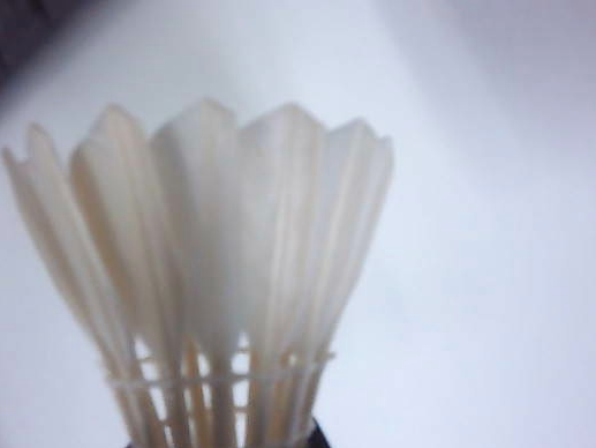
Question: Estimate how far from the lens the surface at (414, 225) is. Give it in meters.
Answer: About 0.185 m from the camera.

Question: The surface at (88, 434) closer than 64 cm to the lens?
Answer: Yes

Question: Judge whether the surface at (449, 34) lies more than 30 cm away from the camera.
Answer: No

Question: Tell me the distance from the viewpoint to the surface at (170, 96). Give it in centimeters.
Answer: The depth is 22.9 cm.

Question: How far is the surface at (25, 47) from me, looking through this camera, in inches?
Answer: It's about 9.1 in away.

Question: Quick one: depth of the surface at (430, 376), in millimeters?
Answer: Its depth is about 184 mm.

